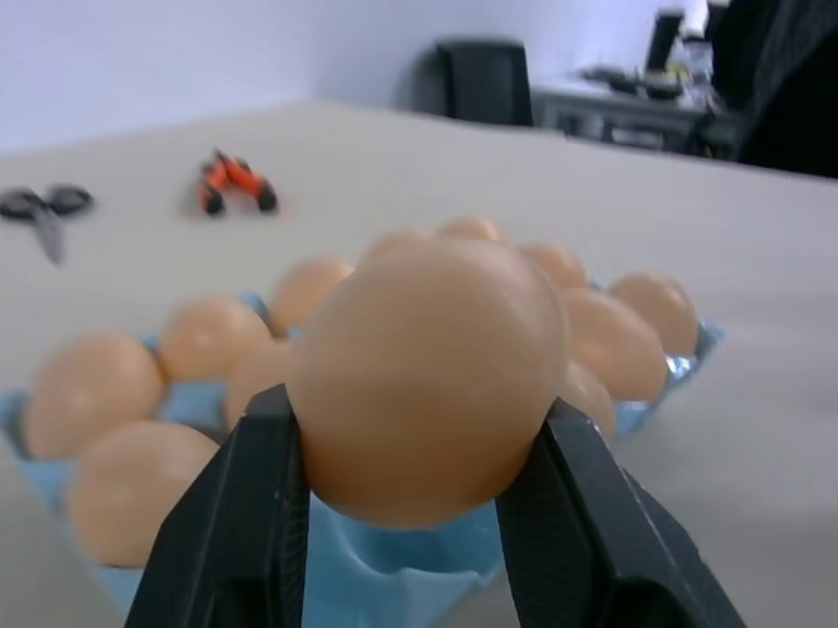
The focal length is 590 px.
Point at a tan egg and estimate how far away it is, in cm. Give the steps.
Pixel: (104, 382)
Endpoints: (23, 424), (153, 358)
Apparent span = √((153 − 23)² + (424 − 358)²) = 146 px
Actual span ≈ 4.1 cm
Distance = focal length × actual span / apparent span = 590 × 4.1 / 146 = 16.6 cm
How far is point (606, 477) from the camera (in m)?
0.069
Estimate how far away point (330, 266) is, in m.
0.230
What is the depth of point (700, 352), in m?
0.223
